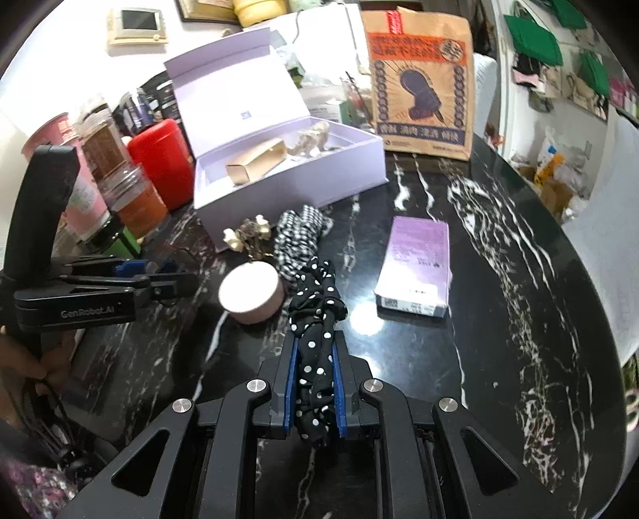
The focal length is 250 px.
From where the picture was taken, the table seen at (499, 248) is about 18.1 cm away.
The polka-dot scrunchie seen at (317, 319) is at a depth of 11.3 cm.
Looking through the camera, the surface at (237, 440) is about 5.0 cm away.
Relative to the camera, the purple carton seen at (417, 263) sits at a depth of 17.1 cm.
